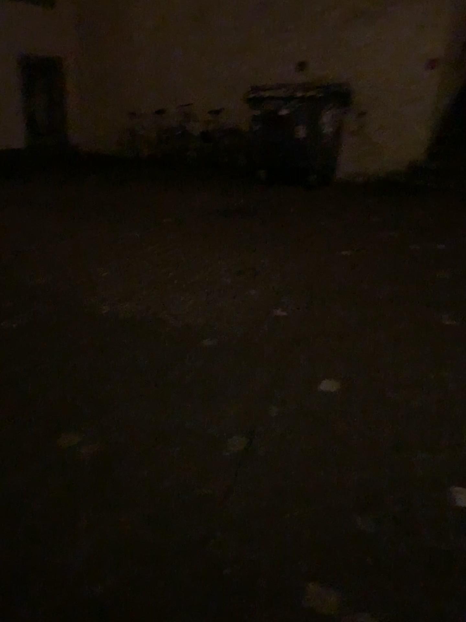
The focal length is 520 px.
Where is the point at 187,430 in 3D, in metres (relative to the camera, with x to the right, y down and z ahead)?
(-0.19, 0.53, 2.18)

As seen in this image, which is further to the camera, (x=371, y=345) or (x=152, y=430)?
(x=371, y=345)

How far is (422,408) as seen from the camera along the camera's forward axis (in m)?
2.40

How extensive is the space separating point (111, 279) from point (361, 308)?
190cm

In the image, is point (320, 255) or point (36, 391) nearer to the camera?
point (36, 391)

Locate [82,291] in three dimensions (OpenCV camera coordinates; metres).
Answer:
(-1.08, -0.09, 3.72)

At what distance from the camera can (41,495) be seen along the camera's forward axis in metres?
1.80

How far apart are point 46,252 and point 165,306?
1640mm

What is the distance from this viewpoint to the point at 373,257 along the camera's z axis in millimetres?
4660

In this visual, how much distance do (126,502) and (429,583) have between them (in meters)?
1.00

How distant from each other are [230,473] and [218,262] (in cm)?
276

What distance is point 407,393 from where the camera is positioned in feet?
8.30

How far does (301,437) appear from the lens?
215 cm

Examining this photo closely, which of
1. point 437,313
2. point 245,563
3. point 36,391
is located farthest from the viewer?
point 437,313

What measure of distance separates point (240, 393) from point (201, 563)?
98cm

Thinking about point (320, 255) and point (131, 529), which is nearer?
point (131, 529)

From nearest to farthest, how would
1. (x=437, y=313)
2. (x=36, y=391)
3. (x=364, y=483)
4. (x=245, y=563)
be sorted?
(x=245, y=563)
(x=364, y=483)
(x=36, y=391)
(x=437, y=313)

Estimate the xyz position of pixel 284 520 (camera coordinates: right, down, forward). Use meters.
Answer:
(0.17, 0.73, 1.74)

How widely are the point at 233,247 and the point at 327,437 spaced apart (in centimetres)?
298

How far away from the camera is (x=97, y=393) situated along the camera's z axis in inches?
95.8

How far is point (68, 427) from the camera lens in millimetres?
2168

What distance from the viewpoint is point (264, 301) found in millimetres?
3689

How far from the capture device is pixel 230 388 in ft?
8.24
